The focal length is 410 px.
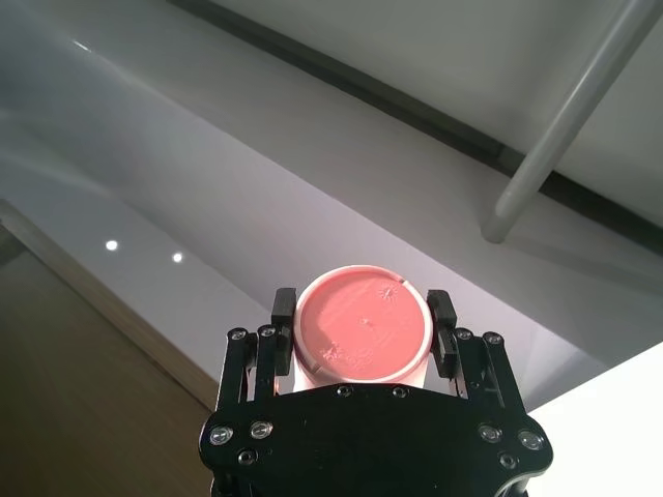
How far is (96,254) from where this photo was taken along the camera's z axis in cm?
134.4

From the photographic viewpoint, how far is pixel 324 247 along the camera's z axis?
34.48 inches

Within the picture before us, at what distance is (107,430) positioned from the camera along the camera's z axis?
1051mm

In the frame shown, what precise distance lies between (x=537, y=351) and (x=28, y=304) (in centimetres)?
138.9

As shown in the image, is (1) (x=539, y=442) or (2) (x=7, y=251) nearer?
(1) (x=539, y=442)

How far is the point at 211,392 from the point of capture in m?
1.13

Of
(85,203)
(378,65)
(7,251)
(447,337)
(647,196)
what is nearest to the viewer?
(447,337)

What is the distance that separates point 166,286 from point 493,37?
1114mm

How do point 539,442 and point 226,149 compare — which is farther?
point 226,149

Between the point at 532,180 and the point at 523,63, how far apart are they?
268mm

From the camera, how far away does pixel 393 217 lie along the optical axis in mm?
766

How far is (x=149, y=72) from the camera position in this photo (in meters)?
0.97

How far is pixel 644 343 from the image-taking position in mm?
668

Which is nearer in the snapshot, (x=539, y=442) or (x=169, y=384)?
(x=539, y=442)

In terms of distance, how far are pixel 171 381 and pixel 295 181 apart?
2.373ft

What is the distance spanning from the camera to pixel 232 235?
109.1 centimetres

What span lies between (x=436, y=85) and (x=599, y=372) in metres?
0.66

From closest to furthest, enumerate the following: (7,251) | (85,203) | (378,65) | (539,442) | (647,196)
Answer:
(539,442)
(647,196)
(378,65)
(7,251)
(85,203)

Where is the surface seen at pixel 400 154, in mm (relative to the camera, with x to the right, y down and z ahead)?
(149, -221, 918)

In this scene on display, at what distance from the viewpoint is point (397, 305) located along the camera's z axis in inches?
6.42

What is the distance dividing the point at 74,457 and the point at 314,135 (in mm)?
984

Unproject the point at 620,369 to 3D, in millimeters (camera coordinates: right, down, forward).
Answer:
(372, 151, 526)

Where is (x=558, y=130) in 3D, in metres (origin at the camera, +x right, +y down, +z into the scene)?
(0.342, -0.186, 0.616)
